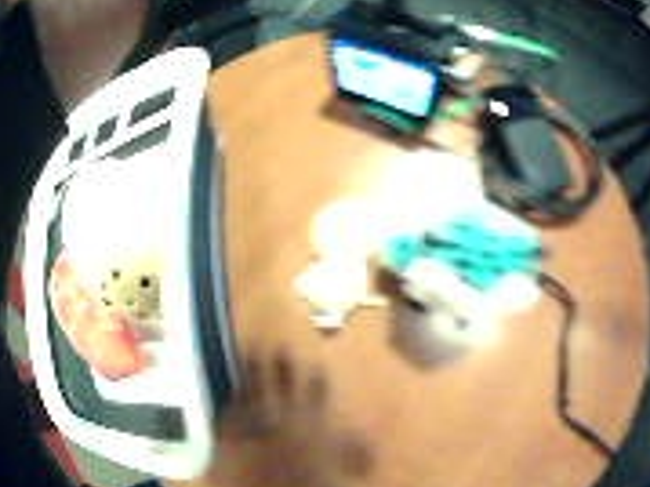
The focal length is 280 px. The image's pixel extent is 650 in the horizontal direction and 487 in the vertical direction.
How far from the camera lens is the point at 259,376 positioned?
266 millimetres

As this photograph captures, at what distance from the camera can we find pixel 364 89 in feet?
0.894

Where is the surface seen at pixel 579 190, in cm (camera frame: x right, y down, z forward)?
(29.6, -5.1, 23.1)

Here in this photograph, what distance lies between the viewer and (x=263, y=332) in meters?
0.274

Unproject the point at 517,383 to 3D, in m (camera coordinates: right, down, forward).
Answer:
(0.180, 0.149, 0.217)

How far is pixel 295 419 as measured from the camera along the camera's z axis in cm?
25.3

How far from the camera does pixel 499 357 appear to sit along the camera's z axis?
0.746 ft

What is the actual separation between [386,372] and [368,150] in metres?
0.233

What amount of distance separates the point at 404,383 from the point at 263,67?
445mm

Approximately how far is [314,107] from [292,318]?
0.820 ft

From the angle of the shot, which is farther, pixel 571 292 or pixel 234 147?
pixel 234 147

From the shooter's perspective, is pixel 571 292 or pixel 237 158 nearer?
pixel 571 292

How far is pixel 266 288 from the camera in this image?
28.3cm

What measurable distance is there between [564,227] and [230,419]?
0.412 metres

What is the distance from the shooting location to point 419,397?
237 millimetres

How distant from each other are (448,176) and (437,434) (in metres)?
0.266

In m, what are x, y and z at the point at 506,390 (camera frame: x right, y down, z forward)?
(0.168, 0.155, 0.219)

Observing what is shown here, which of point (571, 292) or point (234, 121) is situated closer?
point (571, 292)

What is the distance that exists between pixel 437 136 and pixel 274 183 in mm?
195

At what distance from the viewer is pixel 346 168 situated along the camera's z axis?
295mm

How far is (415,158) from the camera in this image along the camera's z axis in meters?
0.280
